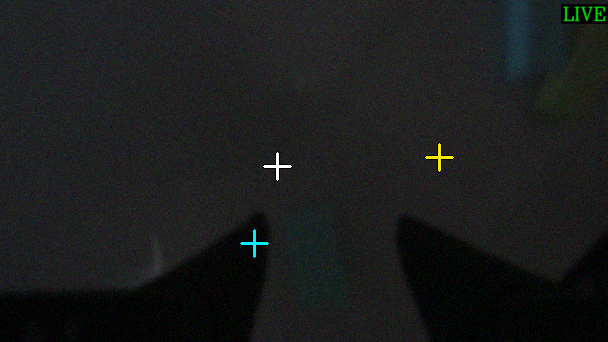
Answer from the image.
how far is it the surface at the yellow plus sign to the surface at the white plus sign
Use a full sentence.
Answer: Going straight from the surface at the yellow plus sign to the surface at the white plus sign covers 0.109 m.
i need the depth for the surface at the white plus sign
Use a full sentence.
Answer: As far as I can tell, the surface at the white plus sign is 0.182 m from the camera.
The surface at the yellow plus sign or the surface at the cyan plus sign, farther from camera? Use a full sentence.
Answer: From the camera's viewpoint, the farther of the surface at the yellow plus sign and the surface at the cyan plus sign is the surface at the yellow plus sign.
